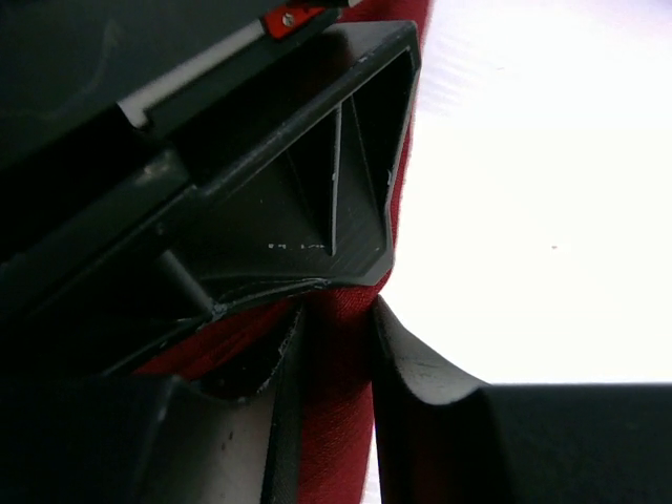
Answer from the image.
> Checking: how far is pixel [645, 353] from pixel [566, 105]? In meters, please. Round it. Tell me briefly.
Approximately 0.12 m.
> Could you check if pixel [478, 268] is closer to the camera than 0.33 m? Answer yes or no.
yes
> Compare pixel [570, 49] with pixel [375, 291]: which one is closer to the camera? Answer in a sentence.
Pixel [375, 291] is nearer.
> Calculate the distance from pixel [570, 49] to pixel [478, 268]. In meters, please. Round it. Answer in a sentence.
My estimate is 0.10 m.
> Range to pixel [645, 353]? In meters, please. Round it. Answer in a sentence.
That's 0.19 m.
